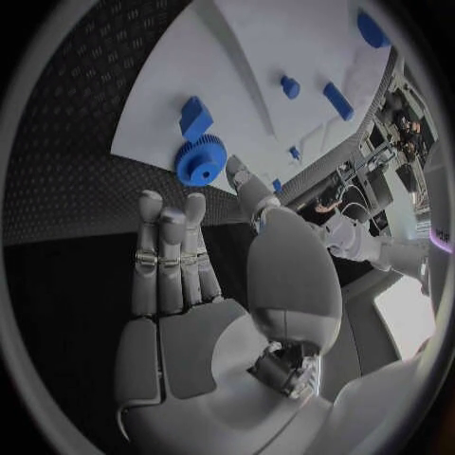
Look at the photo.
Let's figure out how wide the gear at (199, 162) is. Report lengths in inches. 2.3
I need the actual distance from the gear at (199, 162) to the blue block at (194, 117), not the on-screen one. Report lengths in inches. 1.9
